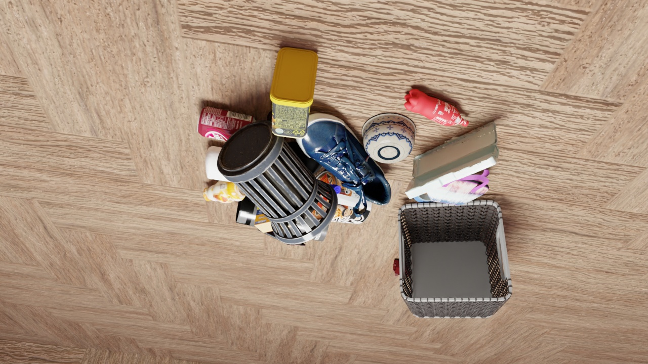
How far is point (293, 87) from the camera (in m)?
0.803
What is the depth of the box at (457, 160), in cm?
95.4
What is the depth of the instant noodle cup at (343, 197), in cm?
113.2
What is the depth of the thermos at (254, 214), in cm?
123.5
